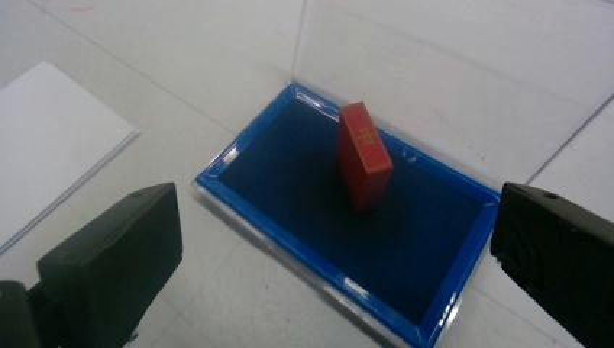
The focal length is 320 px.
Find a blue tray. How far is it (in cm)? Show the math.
Position in the image: (246, 148)
Edges: (244, 130), (465, 281)
Span in the image = sqrt((465 - 244)^2 + (281 - 130)^2) = 268 px
Real span: about 13.1 cm
Depth = focal length * real span / span in the image = 320 * 13.1 / 268 = 15.6 cm
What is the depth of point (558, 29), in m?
0.223
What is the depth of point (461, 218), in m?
0.147
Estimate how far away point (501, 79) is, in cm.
20.4
